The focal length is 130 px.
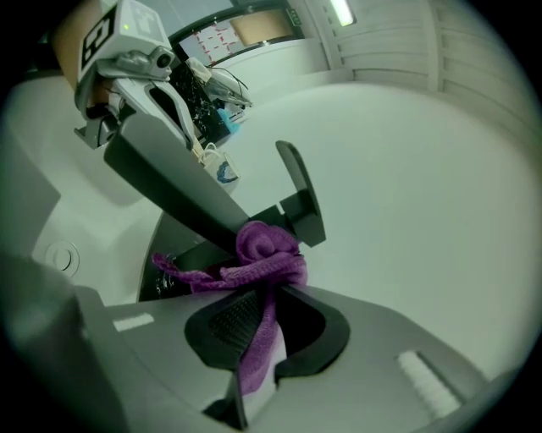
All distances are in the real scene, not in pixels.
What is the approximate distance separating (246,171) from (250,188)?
0.279 ft

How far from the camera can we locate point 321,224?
0.343 ft

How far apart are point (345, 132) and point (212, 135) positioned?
27.59 inches

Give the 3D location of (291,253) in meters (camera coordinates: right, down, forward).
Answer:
(0.017, 0.032, 0.104)

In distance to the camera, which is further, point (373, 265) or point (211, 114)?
point (211, 114)

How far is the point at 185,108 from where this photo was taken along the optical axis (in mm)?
112

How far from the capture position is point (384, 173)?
175 millimetres

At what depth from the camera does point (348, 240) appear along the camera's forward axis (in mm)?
143

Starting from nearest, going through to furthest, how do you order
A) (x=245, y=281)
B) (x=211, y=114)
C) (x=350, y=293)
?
(x=245, y=281) → (x=350, y=293) → (x=211, y=114)

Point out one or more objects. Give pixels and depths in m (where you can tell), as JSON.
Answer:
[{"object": "cloth", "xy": [259, 253], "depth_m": 0.100}, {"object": "handle", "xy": [296, 183]}]

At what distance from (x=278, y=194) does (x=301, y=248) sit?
117 millimetres

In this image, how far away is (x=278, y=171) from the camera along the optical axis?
0.288 meters

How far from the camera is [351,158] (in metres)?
0.226

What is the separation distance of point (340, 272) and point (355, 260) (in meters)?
0.022

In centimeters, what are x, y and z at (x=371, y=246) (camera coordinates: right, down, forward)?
(11.8, 3.7, 12.8)

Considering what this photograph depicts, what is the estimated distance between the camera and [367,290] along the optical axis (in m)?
0.104

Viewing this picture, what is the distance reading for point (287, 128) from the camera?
0.448m

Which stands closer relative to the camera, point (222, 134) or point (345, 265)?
point (345, 265)
